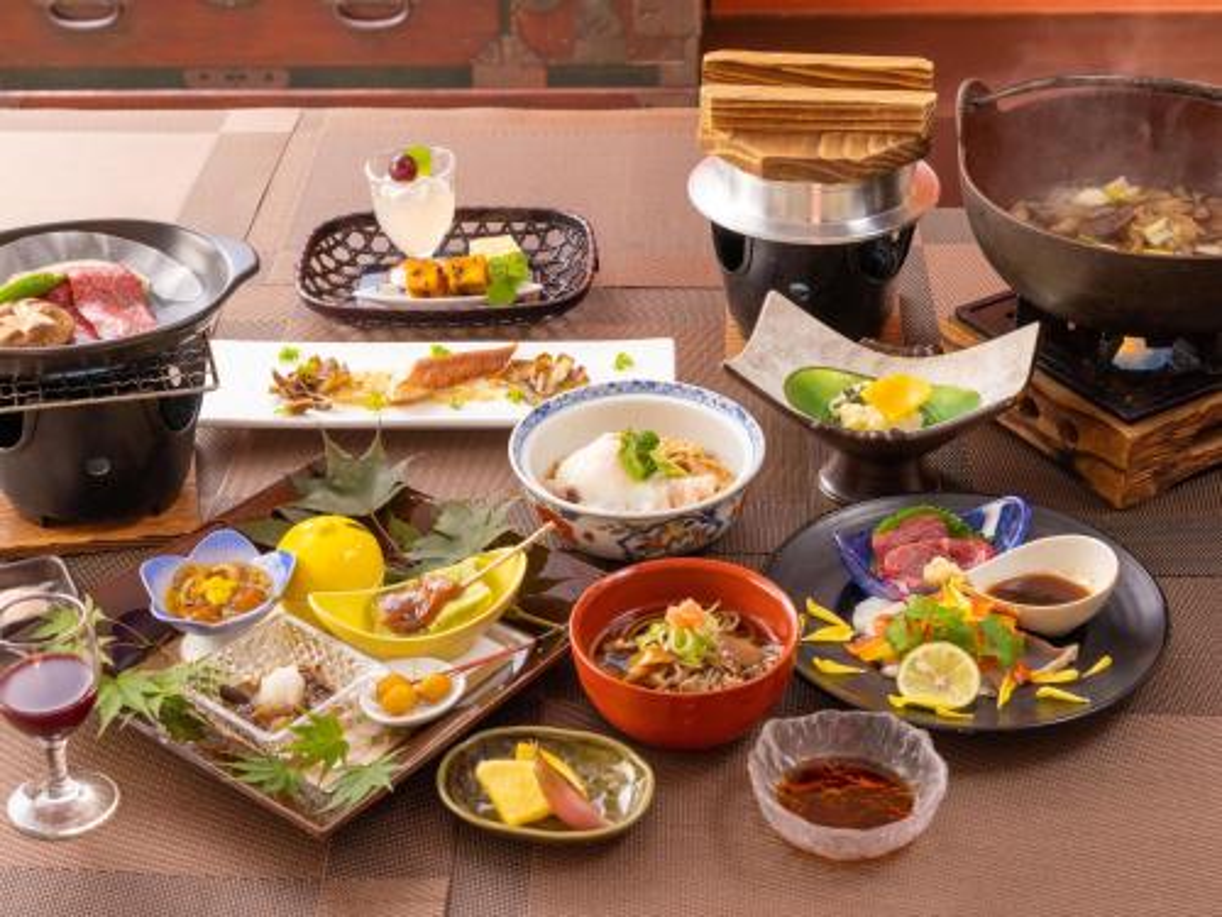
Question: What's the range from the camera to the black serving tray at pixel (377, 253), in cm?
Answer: I'd say 180.1 cm.

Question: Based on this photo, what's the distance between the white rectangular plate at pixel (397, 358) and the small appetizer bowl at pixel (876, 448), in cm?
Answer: Just about 35.1 cm.

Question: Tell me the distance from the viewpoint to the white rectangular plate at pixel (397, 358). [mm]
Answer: It's roughly 1665 mm from the lens.

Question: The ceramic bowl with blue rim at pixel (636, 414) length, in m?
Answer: 0.149 m.

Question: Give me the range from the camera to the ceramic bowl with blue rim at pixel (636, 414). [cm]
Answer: That's 153.9 cm.

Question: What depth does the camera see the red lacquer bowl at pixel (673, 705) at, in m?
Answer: The red lacquer bowl at pixel (673, 705) sits about 1.308 m away.

